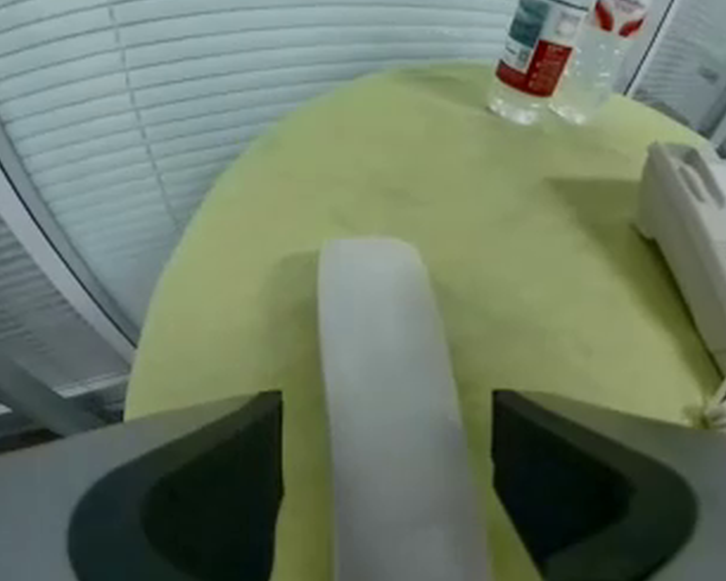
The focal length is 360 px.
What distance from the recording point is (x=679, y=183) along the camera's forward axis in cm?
19.0

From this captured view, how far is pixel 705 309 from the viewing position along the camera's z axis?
0.19m

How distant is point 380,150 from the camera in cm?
26.9

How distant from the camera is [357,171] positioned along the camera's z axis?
25.0 cm

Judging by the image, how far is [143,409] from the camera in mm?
151

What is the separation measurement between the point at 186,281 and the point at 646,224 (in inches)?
12.91

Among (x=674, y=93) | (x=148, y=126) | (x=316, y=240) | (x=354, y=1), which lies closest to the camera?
(x=316, y=240)

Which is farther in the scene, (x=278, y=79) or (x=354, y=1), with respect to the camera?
(x=278, y=79)

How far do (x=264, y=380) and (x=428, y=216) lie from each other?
14.4cm

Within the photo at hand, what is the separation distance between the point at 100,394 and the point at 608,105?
48.36 inches

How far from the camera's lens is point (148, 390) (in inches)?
6.13

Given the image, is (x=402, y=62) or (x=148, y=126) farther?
(x=402, y=62)

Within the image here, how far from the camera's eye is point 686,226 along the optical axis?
0.624ft

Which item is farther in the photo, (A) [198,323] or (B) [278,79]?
(B) [278,79]

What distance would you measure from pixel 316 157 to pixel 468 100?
7.87 inches

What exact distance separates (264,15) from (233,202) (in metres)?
0.25

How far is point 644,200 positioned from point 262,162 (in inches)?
11.77

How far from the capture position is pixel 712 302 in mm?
179

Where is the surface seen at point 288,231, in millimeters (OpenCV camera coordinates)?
(-46, -35, 214)

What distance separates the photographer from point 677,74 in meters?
0.67

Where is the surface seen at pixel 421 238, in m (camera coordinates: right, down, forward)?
(0.037, -0.033, 0.222)

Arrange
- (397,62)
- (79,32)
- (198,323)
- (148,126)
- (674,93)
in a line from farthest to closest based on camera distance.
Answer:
(674,93)
(397,62)
(148,126)
(79,32)
(198,323)

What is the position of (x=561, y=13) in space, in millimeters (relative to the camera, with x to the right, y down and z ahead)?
(170, -232, 221)
